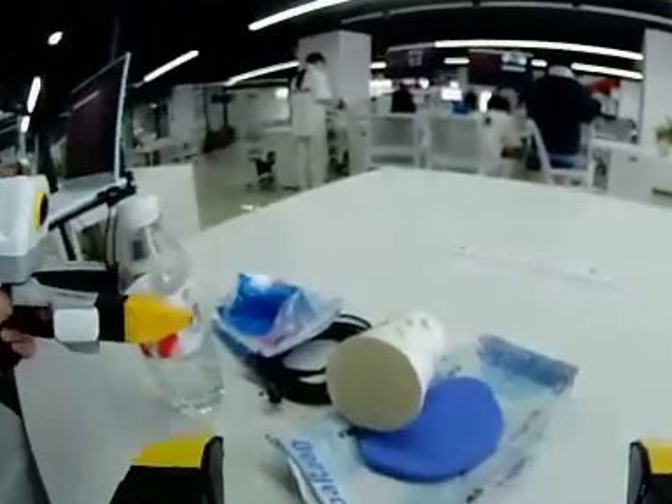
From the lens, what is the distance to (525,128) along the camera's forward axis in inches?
101.59

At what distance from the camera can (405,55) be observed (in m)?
3.323

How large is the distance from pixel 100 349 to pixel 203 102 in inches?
236.24

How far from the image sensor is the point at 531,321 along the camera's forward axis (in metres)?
0.344

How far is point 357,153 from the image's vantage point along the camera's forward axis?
11.975 feet

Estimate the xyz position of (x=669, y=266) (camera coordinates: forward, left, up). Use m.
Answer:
(0.408, -0.516, -0.013)

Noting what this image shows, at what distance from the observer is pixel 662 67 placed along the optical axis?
127.75 inches

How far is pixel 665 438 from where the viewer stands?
0.167 metres

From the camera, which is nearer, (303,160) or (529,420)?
(529,420)

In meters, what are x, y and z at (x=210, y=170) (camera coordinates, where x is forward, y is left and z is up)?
(5.215, 1.889, 1.202)

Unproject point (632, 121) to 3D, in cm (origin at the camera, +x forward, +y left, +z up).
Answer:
(389.8, -416.6, 206.8)

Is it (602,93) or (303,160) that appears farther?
(602,93)

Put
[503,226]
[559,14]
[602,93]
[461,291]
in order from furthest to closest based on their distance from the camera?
[602,93]
[559,14]
[503,226]
[461,291]

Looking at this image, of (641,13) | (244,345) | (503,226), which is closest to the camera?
(244,345)

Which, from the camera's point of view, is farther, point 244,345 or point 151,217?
point 244,345

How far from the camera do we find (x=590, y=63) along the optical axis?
13.751 ft

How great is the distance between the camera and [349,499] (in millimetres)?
185

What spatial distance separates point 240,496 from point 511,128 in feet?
9.911

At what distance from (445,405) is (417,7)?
592.0 centimetres

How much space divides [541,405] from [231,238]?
58.8 cm

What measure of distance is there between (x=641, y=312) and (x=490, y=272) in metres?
0.206

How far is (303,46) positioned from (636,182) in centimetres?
518.3

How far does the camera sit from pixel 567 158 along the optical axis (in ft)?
6.934
